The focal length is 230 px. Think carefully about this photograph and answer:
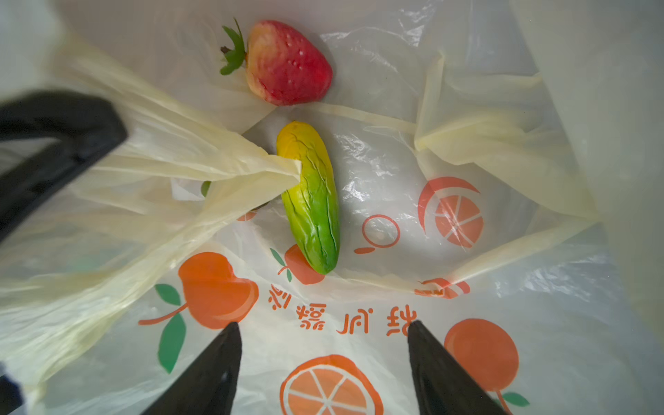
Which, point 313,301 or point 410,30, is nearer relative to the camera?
point 410,30

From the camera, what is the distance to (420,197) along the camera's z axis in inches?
8.01

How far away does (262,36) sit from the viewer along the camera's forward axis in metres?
0.172

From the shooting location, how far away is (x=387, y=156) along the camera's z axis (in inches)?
8.11

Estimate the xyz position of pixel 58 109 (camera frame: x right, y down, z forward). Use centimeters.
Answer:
(-8.3, -2.7, 7.2)

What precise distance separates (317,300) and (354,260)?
0.168ft

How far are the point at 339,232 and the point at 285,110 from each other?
0.120m

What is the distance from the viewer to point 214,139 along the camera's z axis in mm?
106

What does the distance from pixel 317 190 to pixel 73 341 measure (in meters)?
0.144

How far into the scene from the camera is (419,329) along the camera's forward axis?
8.6 centimetres

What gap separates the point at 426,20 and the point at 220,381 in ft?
0.808

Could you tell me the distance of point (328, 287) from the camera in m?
0.231

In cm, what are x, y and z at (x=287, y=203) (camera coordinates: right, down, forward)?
(-3.1, 0.2, 18.9)

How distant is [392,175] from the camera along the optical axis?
0.680ft

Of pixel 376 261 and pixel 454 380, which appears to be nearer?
pixel 454 380

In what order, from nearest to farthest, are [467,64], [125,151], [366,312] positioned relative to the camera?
[125,151] < [467,64] < [366,312]

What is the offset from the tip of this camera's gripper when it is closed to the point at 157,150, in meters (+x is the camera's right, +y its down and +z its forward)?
(-0.066, -0.069, -0.001)

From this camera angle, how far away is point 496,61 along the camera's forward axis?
0.576 feet

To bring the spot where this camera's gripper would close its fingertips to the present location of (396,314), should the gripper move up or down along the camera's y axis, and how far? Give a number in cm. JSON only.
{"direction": "down", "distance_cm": 4.6}

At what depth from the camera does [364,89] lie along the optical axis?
0.666 ft

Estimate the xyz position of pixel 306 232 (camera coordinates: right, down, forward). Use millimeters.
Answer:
(-15, 25, 190)

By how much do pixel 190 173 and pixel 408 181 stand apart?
0.166 metres

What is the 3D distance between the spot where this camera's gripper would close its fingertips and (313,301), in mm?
142

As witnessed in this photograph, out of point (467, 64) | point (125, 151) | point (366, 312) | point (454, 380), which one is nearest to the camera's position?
point (454, 380)

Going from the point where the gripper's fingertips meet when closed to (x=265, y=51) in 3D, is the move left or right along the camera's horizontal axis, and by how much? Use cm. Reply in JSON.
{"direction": "left", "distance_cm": 4.3}

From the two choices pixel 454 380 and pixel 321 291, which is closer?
pixel 454 380

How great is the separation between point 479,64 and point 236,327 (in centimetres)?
22.8
